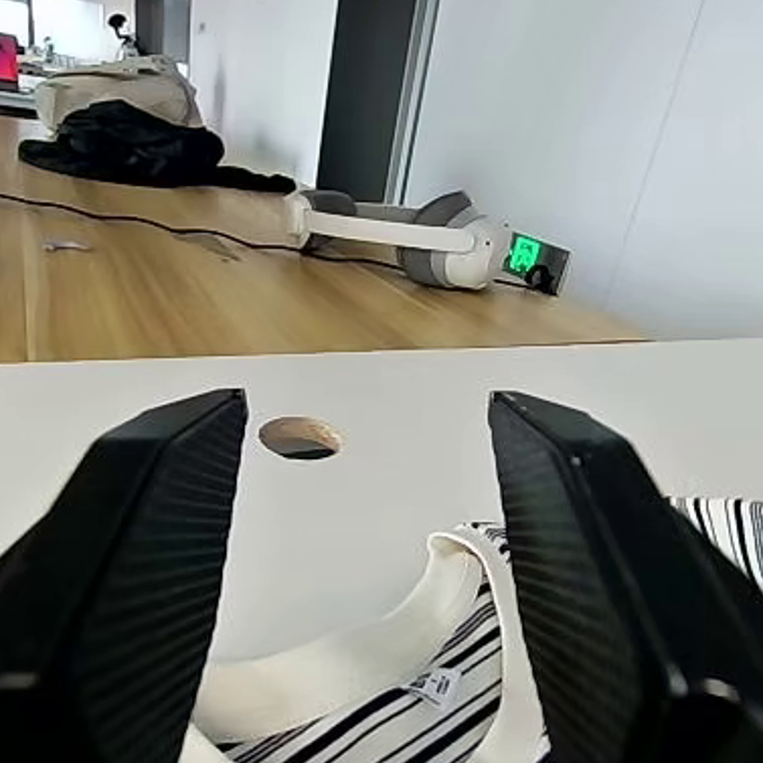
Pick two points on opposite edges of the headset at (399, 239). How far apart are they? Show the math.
Real size ≈ 28.0 cm
Edges: (292, 239), (509, 239)
Size in pixels = 509 - 292 = 217 px
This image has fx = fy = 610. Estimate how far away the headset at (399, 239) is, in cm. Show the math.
Distance = focal length · real size / size in pixels = 610 · 28.0 / 217 = 78.7 cm
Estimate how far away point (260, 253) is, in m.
0.775
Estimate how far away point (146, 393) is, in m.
0.380
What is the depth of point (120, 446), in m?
0.074
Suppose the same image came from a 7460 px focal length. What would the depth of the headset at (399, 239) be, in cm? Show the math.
Distance = focal length · real size / size in pixels = 7460 · 28.0 / 217 = 962.6 cm
